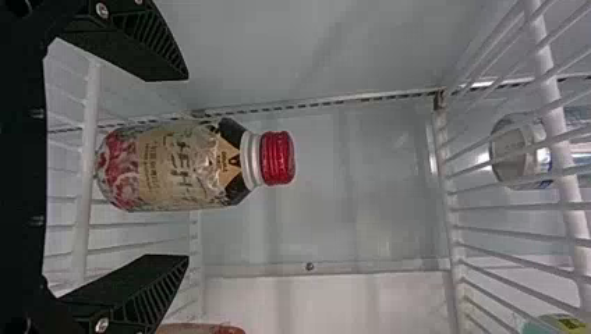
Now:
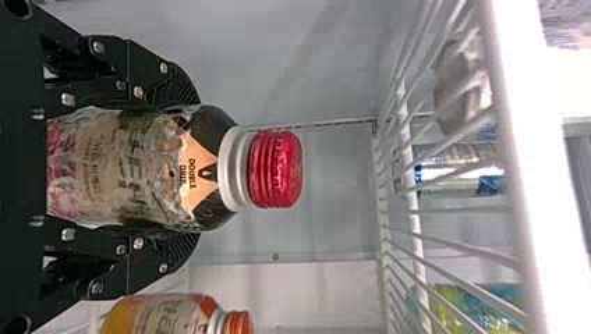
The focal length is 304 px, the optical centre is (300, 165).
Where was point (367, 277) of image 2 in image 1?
[431, 294]
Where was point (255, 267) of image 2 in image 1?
[284, 281]
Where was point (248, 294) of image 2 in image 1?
[275, 315]
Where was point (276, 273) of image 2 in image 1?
[312, 288]
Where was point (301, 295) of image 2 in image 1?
[345, 317]
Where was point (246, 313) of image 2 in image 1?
out of view
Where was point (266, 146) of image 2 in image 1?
moved
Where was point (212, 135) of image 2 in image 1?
moved
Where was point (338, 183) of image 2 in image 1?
[387, 172]
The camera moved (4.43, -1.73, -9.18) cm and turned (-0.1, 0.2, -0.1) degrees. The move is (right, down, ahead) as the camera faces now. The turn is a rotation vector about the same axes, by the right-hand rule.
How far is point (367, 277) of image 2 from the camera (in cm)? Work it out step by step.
Match in image 1: (431, 294)
Lens distortion: small
With the camera's turn undone = (431, 294) rotated by (0.1, -0.2, 0.1) degrees = (429, 293)
Parallax in x = 429 - 367 = 62 px
Pixels from centre = 429 - 300 = 129 px
Depth = (focal length × move right - pixels from centre × move ahead) / parallax = (304 × 4.43 - 129 × (-9.18)) / 62 = (1346.72 - (-1184.22)) / 62 = 2530.94 / 62 = 40.8 cm
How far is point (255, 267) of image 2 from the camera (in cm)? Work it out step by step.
Match in image 1: (284, 281)
Lens distortion: small
With the camera's turn undone = (284, 281) rotated by (0.1, -0.2, 0.1) degrees = (283, 280)
Parallax in x = 283 - 255 = 28 px
Pixels from centre = 283 - 300 = -17 px
Depth = (focal length × move right - pixels from centre × move ahead) / parallax = (304 × 4.43 - (-17) × (-9.18)) / 28 = (1346.72 - 156.06) / 28 = 1190.66 / 28 = 42.5 cm
